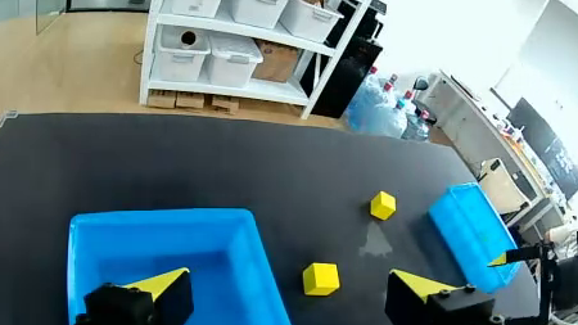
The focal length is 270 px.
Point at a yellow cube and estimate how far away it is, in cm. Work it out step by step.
Position in the image: (320, 278)
Opposite edges: (303, 279), (338, 279)
Span in pixels = 338 - 303 = 35 px
Actual span ~ 4.0 cm
Distance = focal length * actual span / span in pixels = 270 * 4.0 / 35 = 30.9 cm
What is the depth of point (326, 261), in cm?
33.5
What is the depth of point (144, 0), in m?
2.060
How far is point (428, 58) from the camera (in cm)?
255.3
